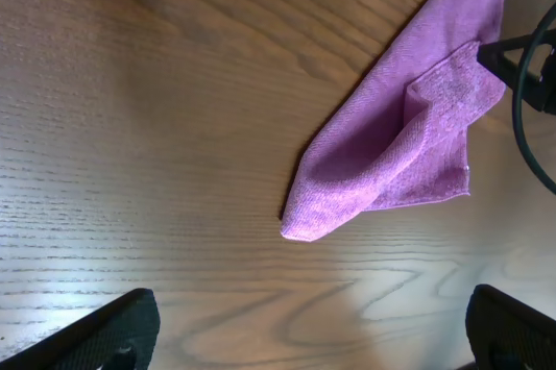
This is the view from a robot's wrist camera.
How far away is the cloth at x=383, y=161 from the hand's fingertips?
roughly 212 millimeters
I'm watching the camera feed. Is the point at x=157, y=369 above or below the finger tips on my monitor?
below
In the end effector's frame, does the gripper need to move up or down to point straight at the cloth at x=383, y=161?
down
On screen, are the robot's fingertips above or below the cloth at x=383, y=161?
below
